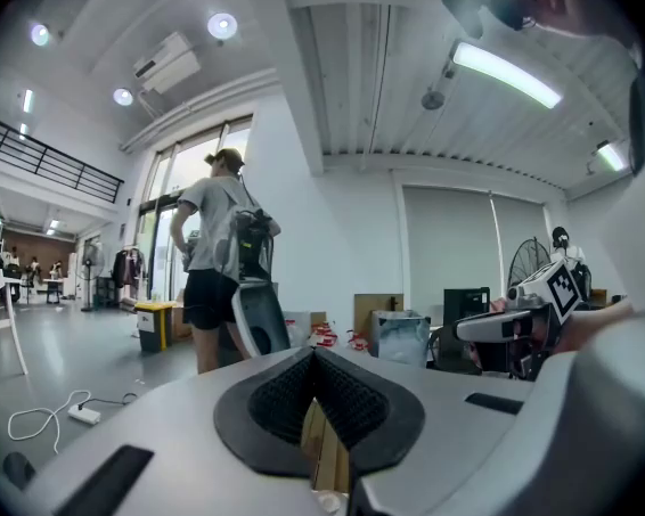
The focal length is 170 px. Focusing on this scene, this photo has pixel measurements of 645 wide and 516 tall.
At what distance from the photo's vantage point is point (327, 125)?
1.754 metres

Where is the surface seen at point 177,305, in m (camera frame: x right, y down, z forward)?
(-1.899, 0.627, 1.788)

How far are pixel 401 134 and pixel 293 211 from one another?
1727 millimetres

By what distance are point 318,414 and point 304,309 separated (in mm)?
1243

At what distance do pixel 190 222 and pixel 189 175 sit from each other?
4.113 ft

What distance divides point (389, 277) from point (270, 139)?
112.97 inches

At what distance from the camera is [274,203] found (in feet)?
7.704

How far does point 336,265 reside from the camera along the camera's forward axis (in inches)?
83.79

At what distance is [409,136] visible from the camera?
1.804m

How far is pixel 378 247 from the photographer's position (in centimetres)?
210.5

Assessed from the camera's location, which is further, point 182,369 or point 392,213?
point 392,213

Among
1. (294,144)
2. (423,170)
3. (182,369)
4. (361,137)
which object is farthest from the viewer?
(294,144)

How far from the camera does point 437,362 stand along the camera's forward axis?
4.235ft

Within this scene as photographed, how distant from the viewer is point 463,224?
2114mm

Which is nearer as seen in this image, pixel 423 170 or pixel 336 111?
pixel 336 111

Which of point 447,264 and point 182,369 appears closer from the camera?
point 182,369

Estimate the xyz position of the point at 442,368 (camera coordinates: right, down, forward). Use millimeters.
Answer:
(1058, 951, 1184)

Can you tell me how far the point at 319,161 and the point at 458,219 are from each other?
2.114m

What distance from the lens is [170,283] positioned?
2759mm

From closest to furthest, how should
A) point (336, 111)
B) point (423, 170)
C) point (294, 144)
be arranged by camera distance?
point (336, 111) < point (423, 170) < point (294, 144)

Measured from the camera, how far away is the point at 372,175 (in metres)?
2.246

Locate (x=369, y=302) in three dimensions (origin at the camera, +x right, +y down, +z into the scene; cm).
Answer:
(57.3, 53.5, 201.8)

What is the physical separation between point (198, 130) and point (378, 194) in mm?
4756
